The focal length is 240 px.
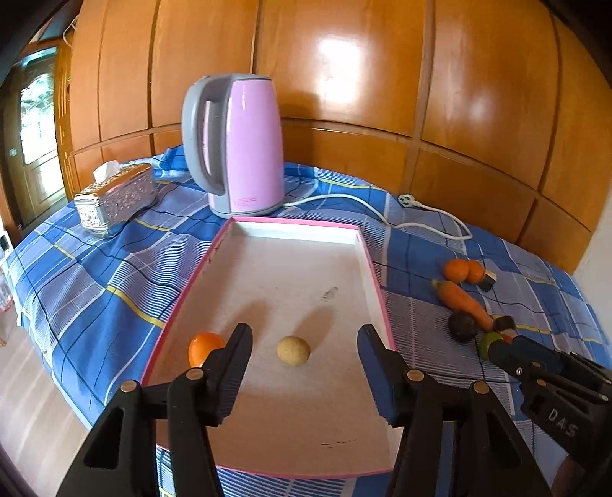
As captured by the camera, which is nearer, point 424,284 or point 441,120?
point 424,284

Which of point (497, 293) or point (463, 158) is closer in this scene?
point (497, 293)

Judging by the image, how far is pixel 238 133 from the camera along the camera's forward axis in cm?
29.1

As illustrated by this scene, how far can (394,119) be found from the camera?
40.3 cm

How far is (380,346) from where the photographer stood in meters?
0.10

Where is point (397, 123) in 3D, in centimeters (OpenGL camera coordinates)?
(20.1, 30.5, -40.8)

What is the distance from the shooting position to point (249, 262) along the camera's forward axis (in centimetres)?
28.7

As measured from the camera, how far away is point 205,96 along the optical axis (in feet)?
0.74

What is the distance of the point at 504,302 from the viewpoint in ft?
0.89

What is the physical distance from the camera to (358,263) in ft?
0.97

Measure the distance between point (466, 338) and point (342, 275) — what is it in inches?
6.58

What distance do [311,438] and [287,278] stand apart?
0.17 m

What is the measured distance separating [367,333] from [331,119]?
1.601 feet

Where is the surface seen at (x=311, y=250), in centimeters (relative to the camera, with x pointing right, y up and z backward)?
(1.1, 2.0, -31.3)

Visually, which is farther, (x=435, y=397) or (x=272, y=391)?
(x=272, y=391)

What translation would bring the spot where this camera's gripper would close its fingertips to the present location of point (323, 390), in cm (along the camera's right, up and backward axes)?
(1.6, -6.3, -3.6)

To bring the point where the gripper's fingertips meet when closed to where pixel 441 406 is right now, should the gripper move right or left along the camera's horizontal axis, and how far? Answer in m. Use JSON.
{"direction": "right", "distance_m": 0.044}

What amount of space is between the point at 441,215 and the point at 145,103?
89.1 cm

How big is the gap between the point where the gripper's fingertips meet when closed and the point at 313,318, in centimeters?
9.8

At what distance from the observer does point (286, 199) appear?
44.3 cm

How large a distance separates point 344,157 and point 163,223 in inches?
15.76

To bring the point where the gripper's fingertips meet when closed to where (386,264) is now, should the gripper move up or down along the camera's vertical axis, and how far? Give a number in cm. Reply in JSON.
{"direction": "up", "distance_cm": 3.7}

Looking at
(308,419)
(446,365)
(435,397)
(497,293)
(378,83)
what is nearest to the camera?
(435,397)

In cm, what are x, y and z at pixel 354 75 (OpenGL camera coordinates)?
(10.7, 40.0, -36.5)

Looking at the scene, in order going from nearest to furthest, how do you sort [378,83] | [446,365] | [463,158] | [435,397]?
[435,397]
[446,365]
[378,83]
[463,158]

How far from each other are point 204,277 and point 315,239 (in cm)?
16.0

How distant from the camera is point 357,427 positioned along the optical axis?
0.14 m
